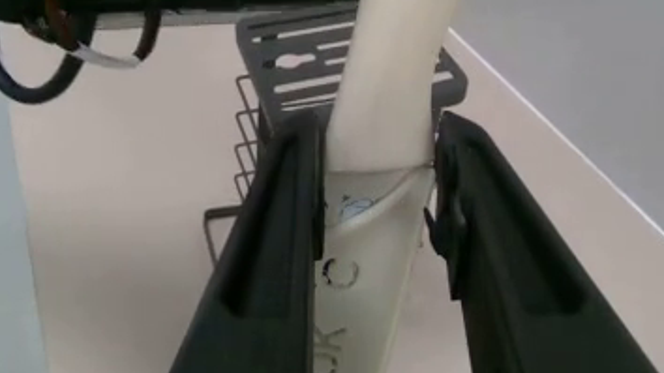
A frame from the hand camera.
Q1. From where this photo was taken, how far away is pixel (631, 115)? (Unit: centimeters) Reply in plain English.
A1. The camera is separated from pixel (631, 115) by 65.3 centimeters.

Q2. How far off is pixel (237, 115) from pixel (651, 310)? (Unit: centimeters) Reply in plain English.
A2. The Euclidean distance from pixel (651, 310) to pixel (237, 115) measures 41.3 centimeters.

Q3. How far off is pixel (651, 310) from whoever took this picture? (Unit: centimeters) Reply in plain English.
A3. The range from the camera to pixel (651, 310) is 52.5 centimeters.

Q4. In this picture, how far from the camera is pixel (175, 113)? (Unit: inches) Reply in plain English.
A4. From the lens, pixel (175, 113) is about 23.8 inches away.

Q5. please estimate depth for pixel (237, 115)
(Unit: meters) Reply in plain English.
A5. Pixel (237, 115) appears at a camera distance of 0.606 meters.

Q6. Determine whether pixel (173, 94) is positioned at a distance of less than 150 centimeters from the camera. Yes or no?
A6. Yes

